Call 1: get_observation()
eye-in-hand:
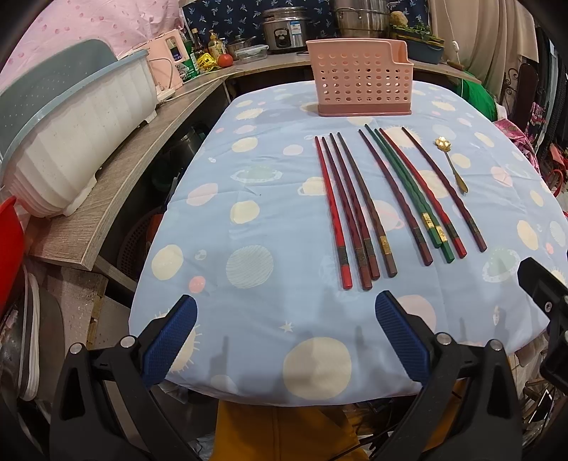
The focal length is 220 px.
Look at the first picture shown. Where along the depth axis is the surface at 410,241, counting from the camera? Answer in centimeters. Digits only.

18.5

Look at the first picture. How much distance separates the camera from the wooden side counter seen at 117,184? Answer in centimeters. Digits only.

24.1

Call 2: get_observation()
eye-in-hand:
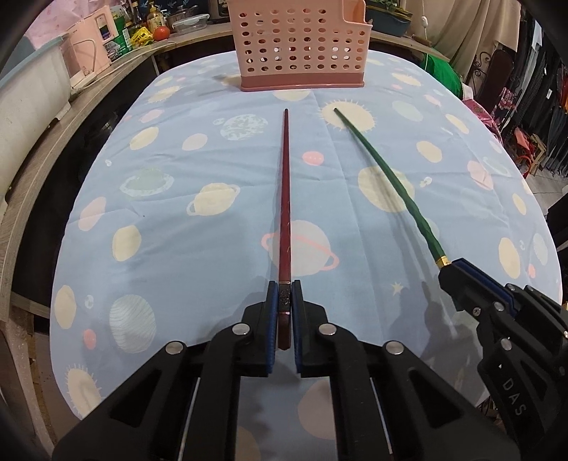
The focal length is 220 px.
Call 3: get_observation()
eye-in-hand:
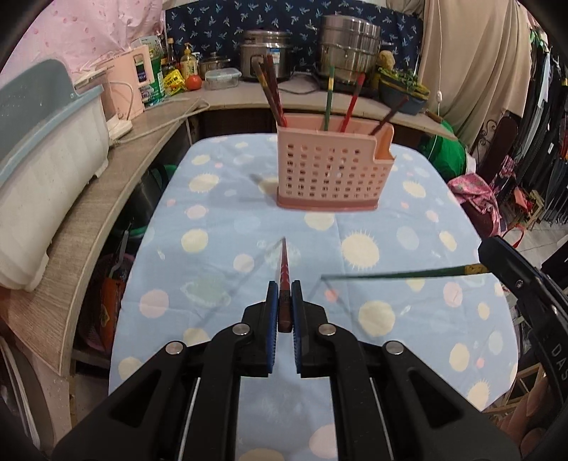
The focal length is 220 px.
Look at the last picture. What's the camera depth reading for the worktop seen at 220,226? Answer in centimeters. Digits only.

34.1

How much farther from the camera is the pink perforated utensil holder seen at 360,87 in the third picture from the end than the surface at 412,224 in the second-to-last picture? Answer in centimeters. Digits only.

14.5

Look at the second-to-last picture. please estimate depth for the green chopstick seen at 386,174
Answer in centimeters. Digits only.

17.6

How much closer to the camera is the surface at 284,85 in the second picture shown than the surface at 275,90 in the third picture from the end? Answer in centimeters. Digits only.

25.8

